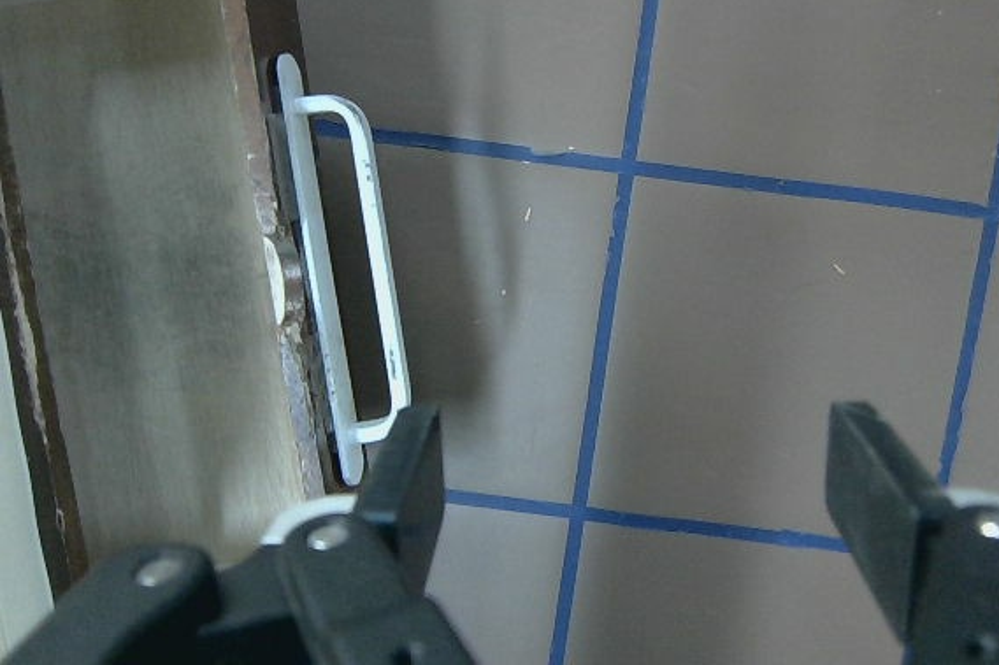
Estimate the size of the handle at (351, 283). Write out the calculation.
Actual size ~ 16.7 cm
Opposite edges: (323, 95), (375, 442)
Size in the image = sqrt((375 - 323)**2 + (442 - 95)**2) = 351 px
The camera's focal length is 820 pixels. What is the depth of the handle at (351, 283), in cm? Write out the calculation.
Depth = focal length * actual size / size in the image = 820 * 16.7 / 351 = 39.0 cm
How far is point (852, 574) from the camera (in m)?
0.552
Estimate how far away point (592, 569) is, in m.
0.554
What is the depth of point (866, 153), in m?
0.523
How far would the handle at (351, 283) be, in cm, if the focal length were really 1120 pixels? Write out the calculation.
Depth = focal length * actual size / size in the image = 1120 * 16.7 / 351 = 53.3 cm
